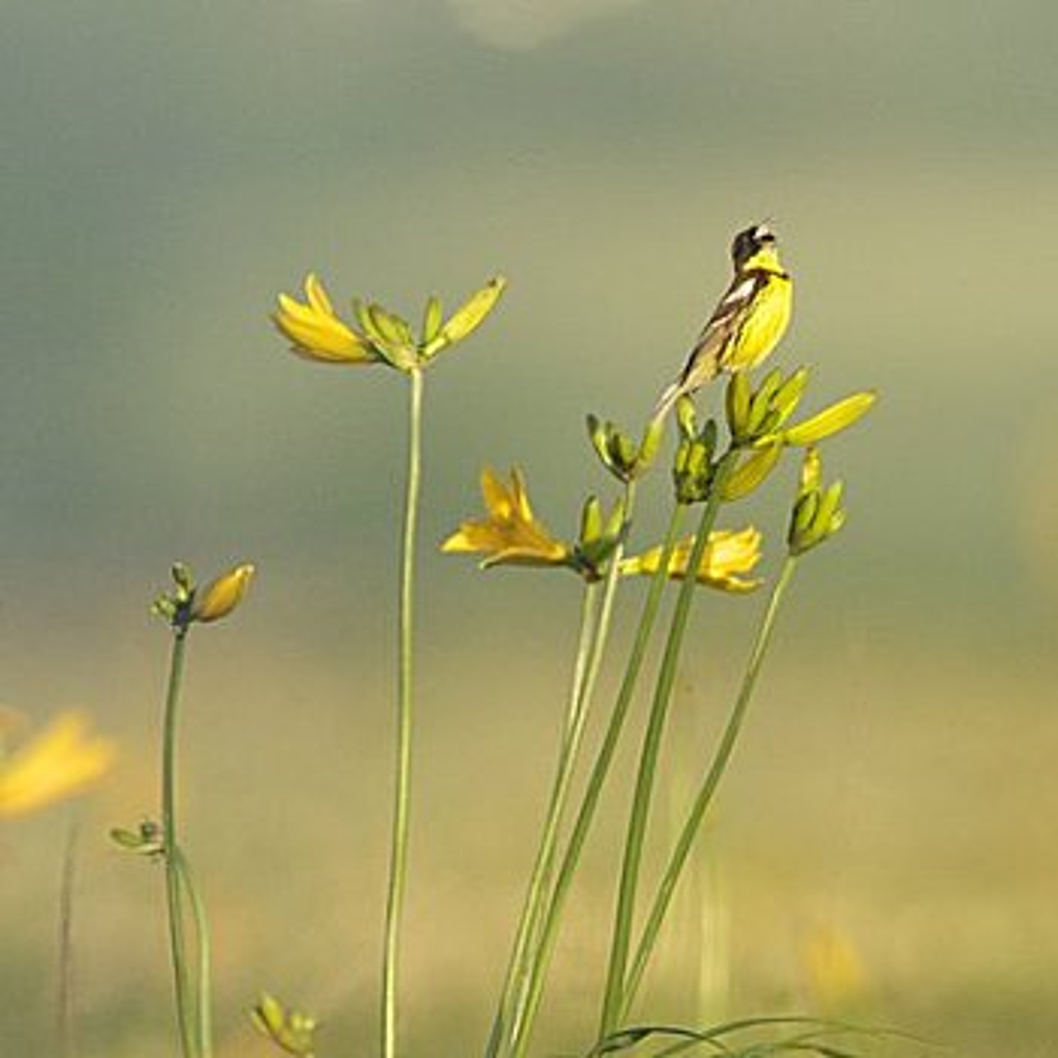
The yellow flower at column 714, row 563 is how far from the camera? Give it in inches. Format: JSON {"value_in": 111.7}
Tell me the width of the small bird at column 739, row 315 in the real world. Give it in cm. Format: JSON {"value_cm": 4.6}
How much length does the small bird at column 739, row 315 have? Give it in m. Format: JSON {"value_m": 0.138}
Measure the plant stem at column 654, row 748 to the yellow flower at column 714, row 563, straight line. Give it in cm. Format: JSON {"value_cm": 20.1}
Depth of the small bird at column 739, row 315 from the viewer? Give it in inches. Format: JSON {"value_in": 109.5}
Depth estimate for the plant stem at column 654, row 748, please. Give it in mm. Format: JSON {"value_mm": 2678}
